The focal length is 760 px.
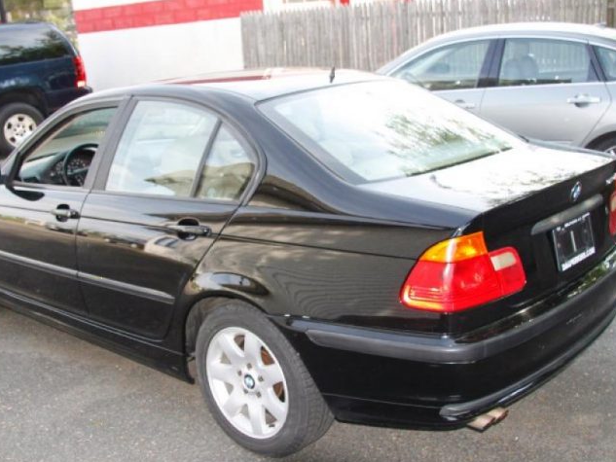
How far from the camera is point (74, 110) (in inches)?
160

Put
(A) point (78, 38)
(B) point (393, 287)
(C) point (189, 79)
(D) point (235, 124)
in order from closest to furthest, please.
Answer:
(B) point (393, 287), (D) point (235, 124), (C) point (189, 79), (A) point (78, 38)

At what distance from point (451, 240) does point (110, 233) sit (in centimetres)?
175

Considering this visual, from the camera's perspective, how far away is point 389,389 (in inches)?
111

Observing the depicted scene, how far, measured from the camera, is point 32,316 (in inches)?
170

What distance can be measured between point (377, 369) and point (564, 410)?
1193mm

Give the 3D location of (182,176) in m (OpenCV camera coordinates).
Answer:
(-0.57, -0.25, 3.46)

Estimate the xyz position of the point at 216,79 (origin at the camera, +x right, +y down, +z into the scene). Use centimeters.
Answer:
(-46, -77, 385)

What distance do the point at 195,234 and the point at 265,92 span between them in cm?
75

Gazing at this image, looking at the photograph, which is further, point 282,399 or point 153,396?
point 153,396

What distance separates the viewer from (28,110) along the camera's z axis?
1132cm

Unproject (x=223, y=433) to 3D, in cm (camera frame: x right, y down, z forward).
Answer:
(-39, 93, 349)

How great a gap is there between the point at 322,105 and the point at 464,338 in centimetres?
137

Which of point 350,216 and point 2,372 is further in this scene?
point 2,372

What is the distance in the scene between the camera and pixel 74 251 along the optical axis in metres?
3.86

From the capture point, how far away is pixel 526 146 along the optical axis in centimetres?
376

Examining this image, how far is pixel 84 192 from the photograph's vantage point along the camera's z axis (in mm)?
3853

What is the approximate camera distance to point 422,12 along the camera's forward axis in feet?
40.6

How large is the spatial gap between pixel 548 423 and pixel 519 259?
98cm

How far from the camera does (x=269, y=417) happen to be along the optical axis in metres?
3.21

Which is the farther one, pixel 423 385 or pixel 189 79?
pixel 189 79

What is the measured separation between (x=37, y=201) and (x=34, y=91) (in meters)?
7.98

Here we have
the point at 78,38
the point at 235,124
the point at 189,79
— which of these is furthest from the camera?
the point at 78,38
